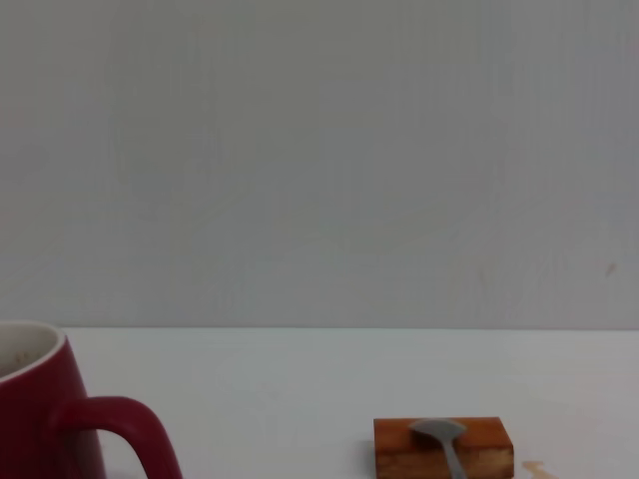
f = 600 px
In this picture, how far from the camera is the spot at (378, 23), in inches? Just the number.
15.9
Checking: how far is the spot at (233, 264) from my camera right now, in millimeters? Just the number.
470
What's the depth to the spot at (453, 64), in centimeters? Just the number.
40.8
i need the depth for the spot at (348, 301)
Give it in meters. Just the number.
0.470
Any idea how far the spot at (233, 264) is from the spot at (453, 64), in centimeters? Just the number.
21.8
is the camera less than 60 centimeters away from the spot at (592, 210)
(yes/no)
yes
